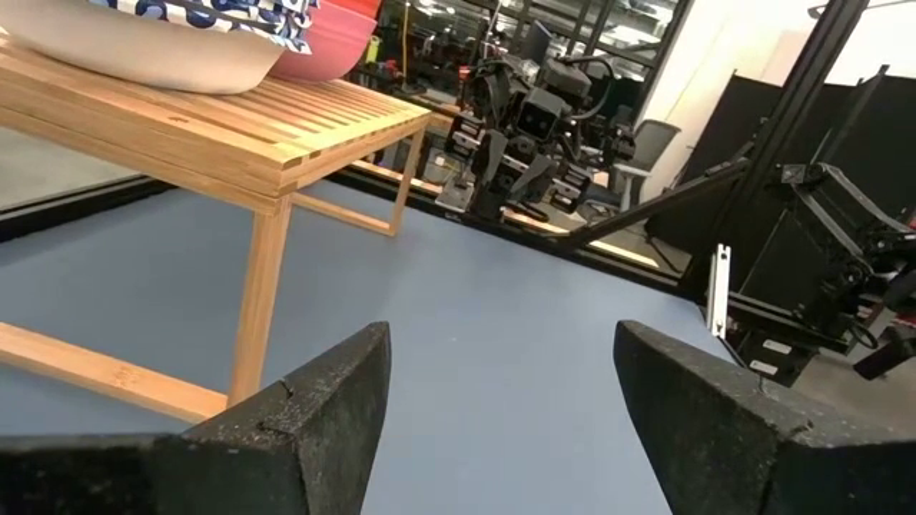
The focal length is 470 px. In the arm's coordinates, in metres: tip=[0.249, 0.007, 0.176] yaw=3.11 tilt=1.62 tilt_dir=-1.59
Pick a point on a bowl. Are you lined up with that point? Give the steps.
Bowl: pixel (153, 52)
Going straight down, the gripper lands: below the image
Gap right in the image: about -0.180 m
Gap up in the image: about 0.145 m
Image right, in the arm's axes = (cos(yaw), sin(yaw)) = (cos(3.11), sin(3.11)) = (-1.000, 0.032)
Image up, in the arm's axes = (-sin(yaw), cos(yaw)) = (-0.032, -1.000)
Move = gap right * image right + gap up * image up = -0.180 * (-1.000, 0.032) + 0.145 * (-0.032, -1.000) = (0.175, -0.151) m
New position = tip + move = (0.249, 0.007) + (0.175, -0.151) = (0.424, -0.144) m
Distance to move = sqrt(0.175^2 + (-0.151)^2) = 0.231 m
Lined up (within 0.02 m)? 0.231 >= 0.02, so no
